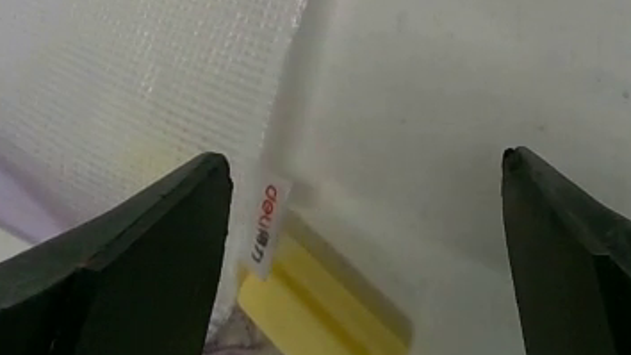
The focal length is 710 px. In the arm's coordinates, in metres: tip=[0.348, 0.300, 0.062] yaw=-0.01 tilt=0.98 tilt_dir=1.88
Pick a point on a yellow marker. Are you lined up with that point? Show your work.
Yellow marker: at (341, 343)
Going straight down, the gripper lands at: (423, 153)
Error right in the image ≈ -0.018 m
Error up in the image ≈ -0.046 m
Image right, in the arm's axes = (cos(yaw), sin(yaw)) = (cos(-0.01), sin(-0.01)) = (1.000, -0.010)
Image up, in the arm's axes = (-sin(yaw), cos(yaw)) = (0.010, 1.000)
Move = error right * image right + error up * image up = -0.018 * (1.000, -0.010) + (-0.046) * (0.010, 1.000) = (-0.018, -0.046) m
New position = tip + move = (0.348, 0.300) + (-0.018, -0.046) = (0.330, 0.254) m
Distance to move = sqrt((-0.018)^2 + (-0.046)^2) = 0.049 m
Lined up (within 0.02 m)? 0.049 >= 0.02, so no
